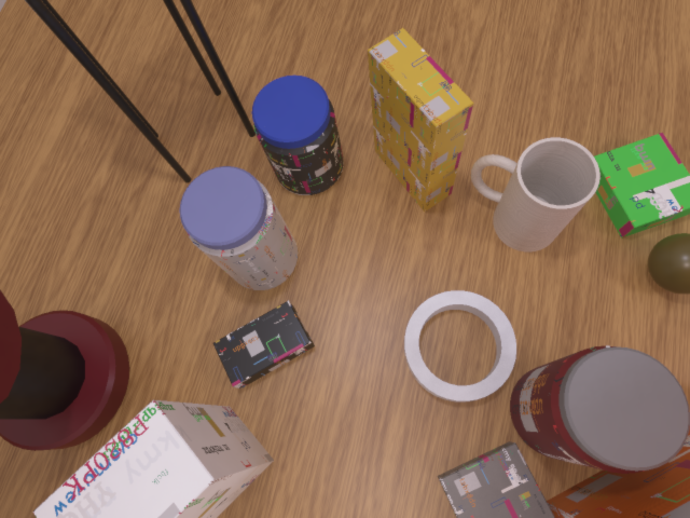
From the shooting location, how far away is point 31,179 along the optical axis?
1.946 ft

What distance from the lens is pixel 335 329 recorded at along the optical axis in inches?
19.73

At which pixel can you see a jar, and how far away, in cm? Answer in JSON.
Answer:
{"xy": [299, 134], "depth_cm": 44.5}

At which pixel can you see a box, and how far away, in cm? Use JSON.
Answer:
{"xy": [416, 118], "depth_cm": 40.0}

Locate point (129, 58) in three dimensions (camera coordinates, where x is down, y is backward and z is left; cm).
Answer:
(-25.8, -63.6, 27.7)

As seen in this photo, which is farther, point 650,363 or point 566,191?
point 566,191

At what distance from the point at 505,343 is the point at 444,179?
166 mm

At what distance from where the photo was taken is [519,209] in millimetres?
439

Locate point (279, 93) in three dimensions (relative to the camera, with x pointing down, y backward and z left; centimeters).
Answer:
(-15.5, -46.1, 6.1)

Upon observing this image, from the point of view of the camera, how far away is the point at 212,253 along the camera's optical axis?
16.11 inches

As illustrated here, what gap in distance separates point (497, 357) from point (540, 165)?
0.609ft

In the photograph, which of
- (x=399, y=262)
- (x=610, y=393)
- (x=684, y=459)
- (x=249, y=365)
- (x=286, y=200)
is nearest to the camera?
(x=610, y=393)

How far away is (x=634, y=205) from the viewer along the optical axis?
0.480 metres

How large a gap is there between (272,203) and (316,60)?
27.2 cm

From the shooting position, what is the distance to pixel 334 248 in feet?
1.733

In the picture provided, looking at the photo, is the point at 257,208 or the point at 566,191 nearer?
the point at 257,208

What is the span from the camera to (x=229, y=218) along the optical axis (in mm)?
397

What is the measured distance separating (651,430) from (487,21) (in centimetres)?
49.3

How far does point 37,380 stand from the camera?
413mm
